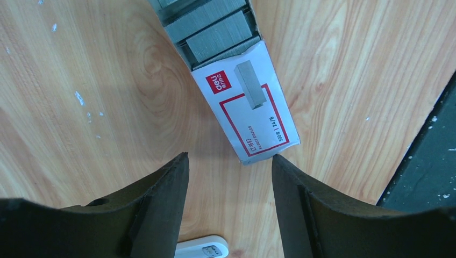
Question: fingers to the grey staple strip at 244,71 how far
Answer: about 6.0 centimeters

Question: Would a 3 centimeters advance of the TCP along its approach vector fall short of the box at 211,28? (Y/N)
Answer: N

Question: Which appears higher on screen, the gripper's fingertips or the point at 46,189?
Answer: the gripper's fingertips

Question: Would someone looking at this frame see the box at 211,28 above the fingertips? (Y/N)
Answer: Y

